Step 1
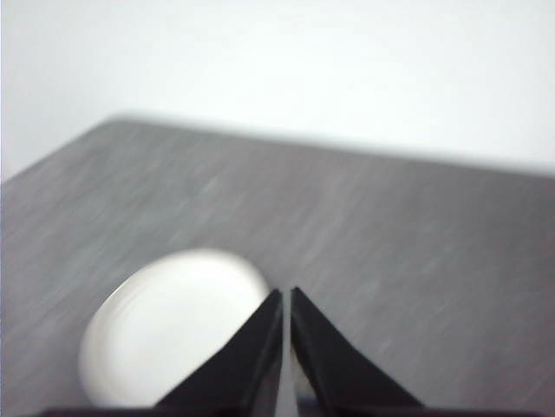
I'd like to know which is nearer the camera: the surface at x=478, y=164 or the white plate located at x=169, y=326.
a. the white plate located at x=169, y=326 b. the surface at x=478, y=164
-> a
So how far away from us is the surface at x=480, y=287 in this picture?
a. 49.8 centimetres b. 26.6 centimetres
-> a
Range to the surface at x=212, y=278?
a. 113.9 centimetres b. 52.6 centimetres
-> b
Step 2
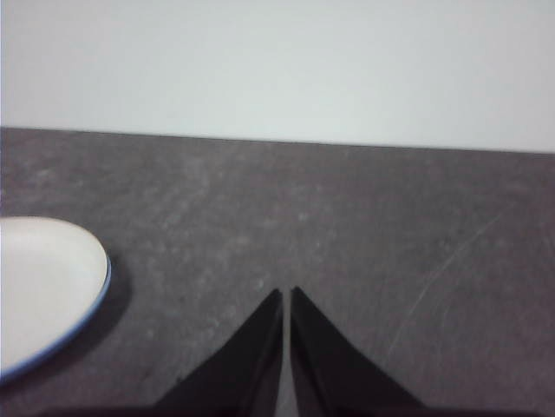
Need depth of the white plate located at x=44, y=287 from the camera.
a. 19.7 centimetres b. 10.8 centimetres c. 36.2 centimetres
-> c
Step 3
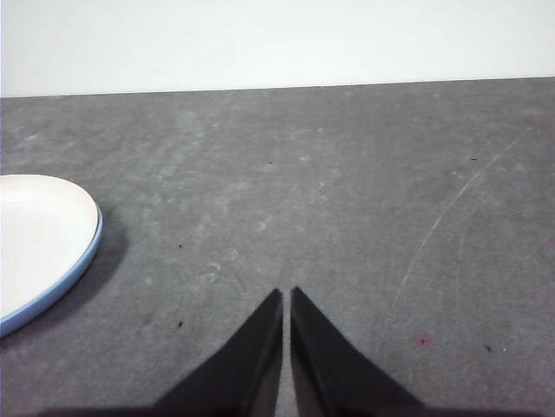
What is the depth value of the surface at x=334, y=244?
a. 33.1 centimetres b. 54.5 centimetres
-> a
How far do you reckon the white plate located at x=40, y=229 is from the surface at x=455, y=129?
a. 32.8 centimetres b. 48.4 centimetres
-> b
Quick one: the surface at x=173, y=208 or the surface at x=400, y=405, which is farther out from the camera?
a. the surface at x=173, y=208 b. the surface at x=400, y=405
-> a
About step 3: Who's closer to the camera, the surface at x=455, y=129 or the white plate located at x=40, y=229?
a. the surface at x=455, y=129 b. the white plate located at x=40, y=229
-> b
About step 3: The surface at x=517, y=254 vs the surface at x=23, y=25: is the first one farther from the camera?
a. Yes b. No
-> b
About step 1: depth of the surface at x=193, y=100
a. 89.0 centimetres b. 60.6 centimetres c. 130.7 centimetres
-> a
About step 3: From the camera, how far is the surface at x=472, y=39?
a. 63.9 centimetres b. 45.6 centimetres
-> a
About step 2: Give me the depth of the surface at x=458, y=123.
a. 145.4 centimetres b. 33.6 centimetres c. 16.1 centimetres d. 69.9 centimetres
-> d
